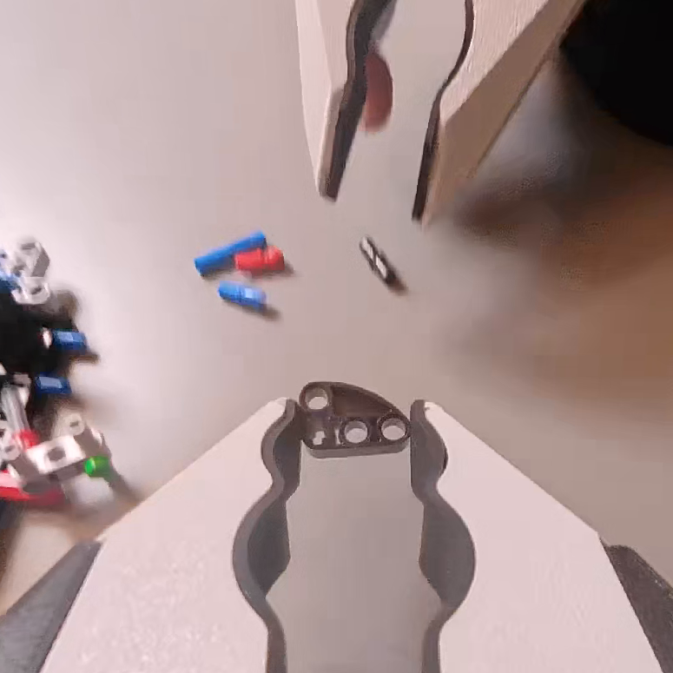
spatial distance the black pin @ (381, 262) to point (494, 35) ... 7.3cm
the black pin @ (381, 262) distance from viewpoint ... 22.2cm
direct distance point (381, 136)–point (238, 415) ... 11.8cm
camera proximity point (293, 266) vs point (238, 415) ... point (238, 415)
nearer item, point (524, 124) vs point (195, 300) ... point (195, 300)
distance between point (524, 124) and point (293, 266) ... 9.8cm
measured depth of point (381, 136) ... 26.2cm
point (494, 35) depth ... 16.7cm
